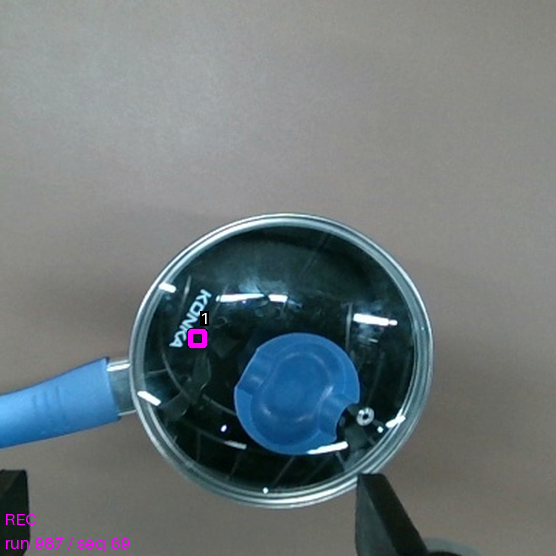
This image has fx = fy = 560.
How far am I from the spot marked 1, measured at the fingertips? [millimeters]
around 135 mm
